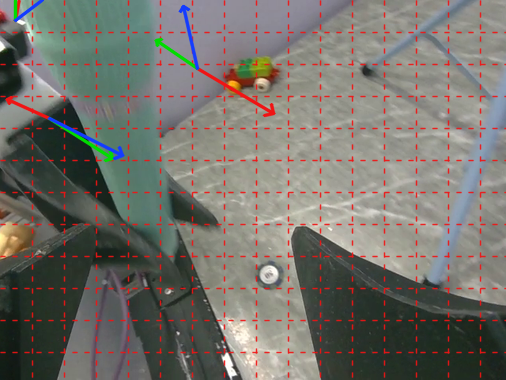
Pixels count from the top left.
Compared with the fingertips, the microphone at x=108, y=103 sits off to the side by 3.2 centimeters left.
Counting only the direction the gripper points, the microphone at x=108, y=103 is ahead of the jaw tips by 3.0 centimeters.
